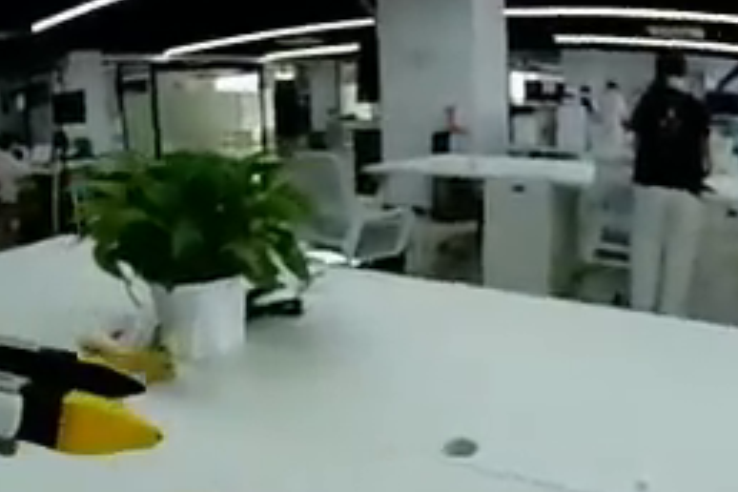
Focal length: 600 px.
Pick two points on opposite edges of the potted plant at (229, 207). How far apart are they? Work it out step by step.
Physical size ≈ 26.4 cm
Endpoints: (143, 278), (278, 167)
Apparent size = √((278 − 143)² + (278 − 167)²) = 175 px
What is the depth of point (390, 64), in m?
5.516
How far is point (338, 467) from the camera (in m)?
0.633
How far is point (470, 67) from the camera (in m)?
5.200
